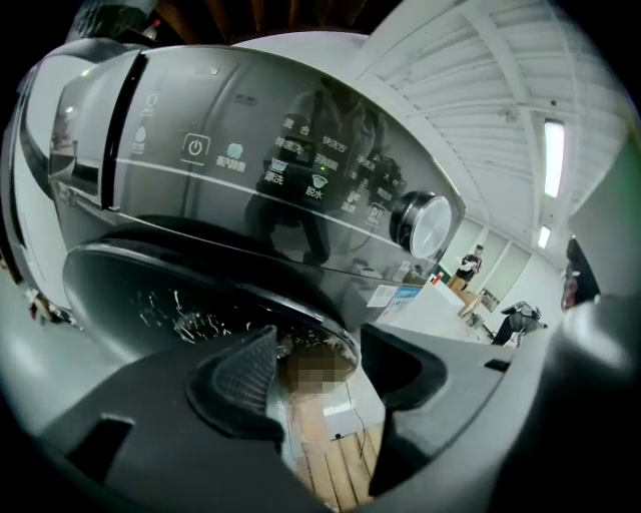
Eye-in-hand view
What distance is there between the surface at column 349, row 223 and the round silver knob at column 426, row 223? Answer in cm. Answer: 7.5 centimeters.
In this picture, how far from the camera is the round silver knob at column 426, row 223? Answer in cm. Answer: 12.2 centimeters.
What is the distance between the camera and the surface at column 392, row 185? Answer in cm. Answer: 11.7 centimeters.
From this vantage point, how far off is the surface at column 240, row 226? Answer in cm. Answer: 10.2 centimeters.
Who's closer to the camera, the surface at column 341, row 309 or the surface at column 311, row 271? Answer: The surface at column 311, row 271.
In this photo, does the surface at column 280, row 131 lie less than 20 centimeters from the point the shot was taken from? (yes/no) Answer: Yes.
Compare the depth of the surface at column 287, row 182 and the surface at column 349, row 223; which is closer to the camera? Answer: The surface at column 287, row 182.
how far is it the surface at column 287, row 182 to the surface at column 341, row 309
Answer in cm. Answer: 14.3 centimeters.
